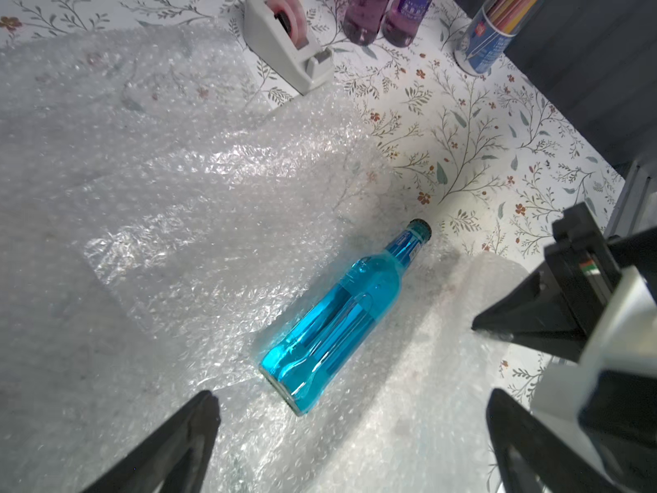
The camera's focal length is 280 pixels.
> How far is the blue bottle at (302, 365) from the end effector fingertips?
5.0 inches.
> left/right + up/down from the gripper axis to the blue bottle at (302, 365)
Left: 1.4 inches and down: 3.3 inches.
